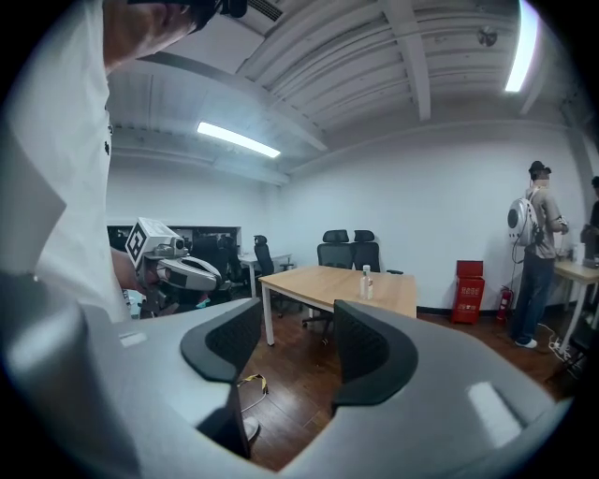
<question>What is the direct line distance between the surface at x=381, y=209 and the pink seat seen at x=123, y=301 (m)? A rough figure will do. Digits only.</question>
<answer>Not in the image</answer>
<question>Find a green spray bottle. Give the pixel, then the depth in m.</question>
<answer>Green spray bottle not visible</answer>
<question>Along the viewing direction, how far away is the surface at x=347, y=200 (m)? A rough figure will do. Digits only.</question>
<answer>1.8</answer>
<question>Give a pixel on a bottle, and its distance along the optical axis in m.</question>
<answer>x=367, y=282, 0.7 metres</answer>
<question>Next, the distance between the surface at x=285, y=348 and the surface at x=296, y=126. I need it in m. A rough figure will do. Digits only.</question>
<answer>2.3</answer>
